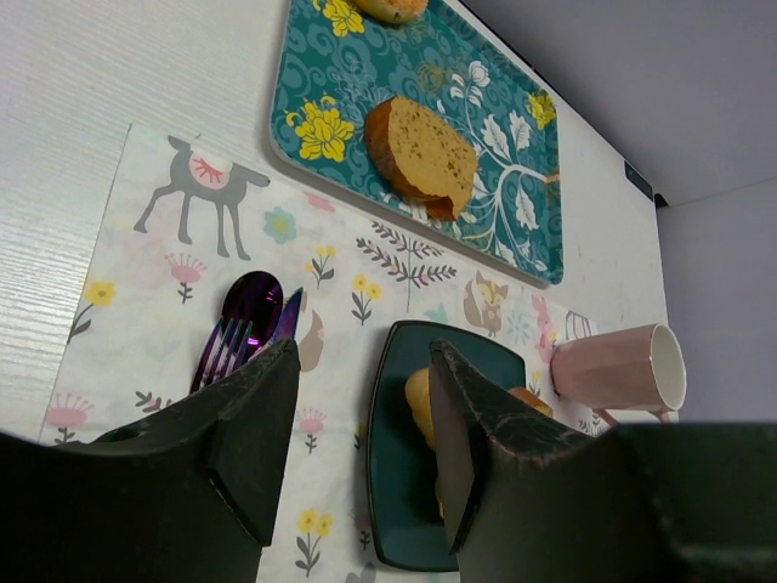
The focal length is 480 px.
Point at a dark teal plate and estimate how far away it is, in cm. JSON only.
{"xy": [408, 528], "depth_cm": 33.4}
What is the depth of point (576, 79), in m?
0.674
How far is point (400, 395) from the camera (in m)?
0.353
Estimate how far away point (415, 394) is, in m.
0.333
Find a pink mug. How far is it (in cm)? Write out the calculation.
Location: (624, 369)
Edges: (610, 332), (625, 409)
Apparent size = √((625 − 610)² + (409 − 332)²) = 78 px
Physical size ≈ 7.6 cm
Distance = focal length × physical size ÷ apparent size = 480 × 7.6 ÷ 78 = 46.8 cm
